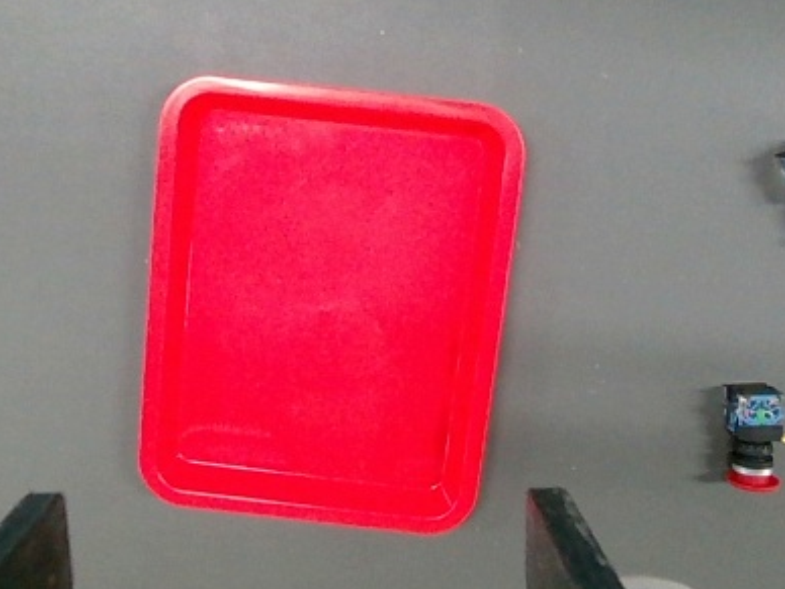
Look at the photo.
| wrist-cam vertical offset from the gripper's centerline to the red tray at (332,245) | Up 23 mm |
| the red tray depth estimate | 609 mm |
